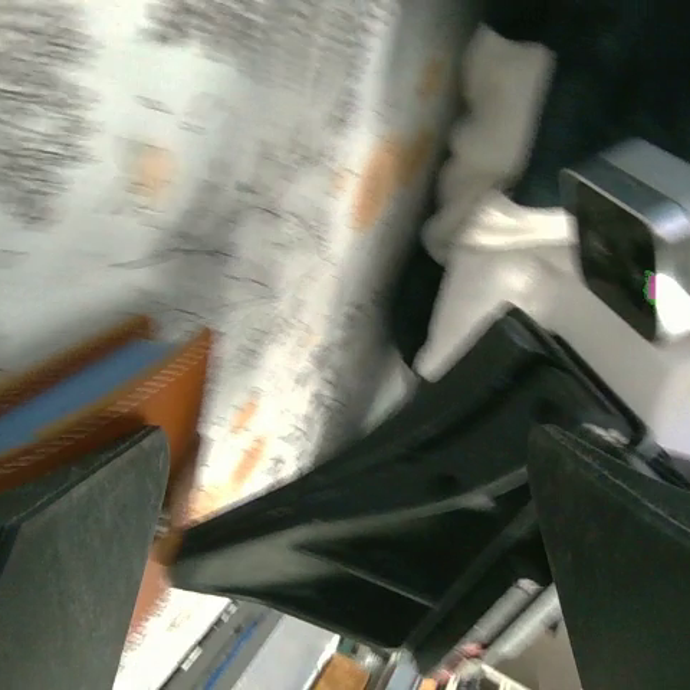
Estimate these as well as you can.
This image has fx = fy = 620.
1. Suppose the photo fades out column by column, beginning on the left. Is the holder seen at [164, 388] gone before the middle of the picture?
Yes.
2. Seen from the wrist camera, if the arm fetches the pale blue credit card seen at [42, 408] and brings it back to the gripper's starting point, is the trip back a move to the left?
No.
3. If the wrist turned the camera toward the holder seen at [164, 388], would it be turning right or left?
Left.
